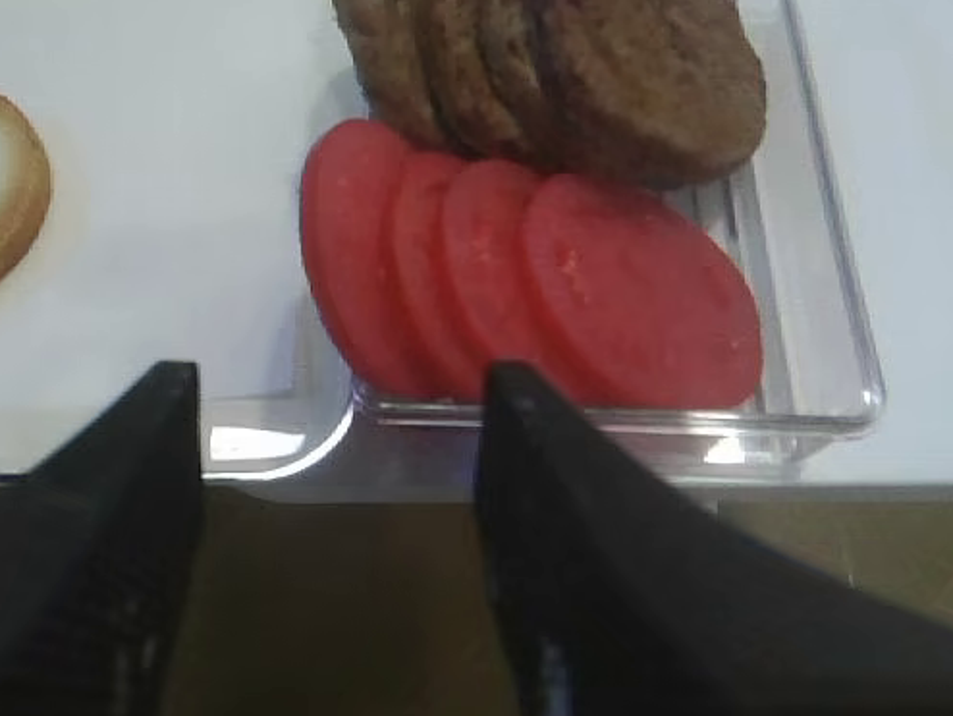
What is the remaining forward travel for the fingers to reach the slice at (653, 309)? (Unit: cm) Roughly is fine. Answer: I'd say 14 centimetres.
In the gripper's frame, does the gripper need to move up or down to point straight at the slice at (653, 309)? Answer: Go down.
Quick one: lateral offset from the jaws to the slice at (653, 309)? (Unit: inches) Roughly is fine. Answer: For the slice at (653, 309): 4 inches right.
